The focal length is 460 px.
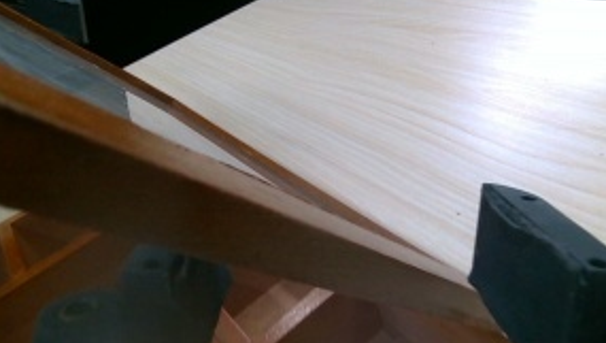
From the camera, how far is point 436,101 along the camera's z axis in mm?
365

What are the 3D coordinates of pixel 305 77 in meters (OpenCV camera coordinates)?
(0.002, -0.090, 0.451)

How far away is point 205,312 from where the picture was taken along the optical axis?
0.078m

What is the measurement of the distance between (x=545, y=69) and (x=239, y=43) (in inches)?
13.39

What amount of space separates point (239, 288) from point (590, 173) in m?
0.216

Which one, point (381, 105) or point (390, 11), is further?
point (390, 11)

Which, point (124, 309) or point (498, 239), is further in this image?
point (498, 239)

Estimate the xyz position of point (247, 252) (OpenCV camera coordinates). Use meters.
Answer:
(-0.008, 0.011, 0.065)

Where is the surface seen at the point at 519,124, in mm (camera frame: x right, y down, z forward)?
(150, -32, 317)

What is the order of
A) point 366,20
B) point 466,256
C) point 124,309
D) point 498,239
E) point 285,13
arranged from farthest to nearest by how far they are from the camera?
point 285,13 > point 366,20 > point 466,256 > point 498,239 > point 124,309

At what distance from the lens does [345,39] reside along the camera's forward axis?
49.8 cm

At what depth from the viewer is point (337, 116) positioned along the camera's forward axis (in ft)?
1.254

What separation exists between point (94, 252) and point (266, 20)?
0.428m

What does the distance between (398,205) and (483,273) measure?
0.193 metres

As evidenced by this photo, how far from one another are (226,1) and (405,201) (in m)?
0.766

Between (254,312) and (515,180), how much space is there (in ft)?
0.570

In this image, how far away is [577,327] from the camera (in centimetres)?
6.8

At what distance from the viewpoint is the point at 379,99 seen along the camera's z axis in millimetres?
388

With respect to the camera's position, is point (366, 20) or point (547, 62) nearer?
point (547, 62)

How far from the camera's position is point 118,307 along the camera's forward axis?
0.218 feet

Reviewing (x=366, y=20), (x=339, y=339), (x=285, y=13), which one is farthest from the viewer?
(x=285, y=13)

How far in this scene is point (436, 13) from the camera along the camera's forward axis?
49.2 centimetres

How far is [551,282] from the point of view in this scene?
7.2 cm
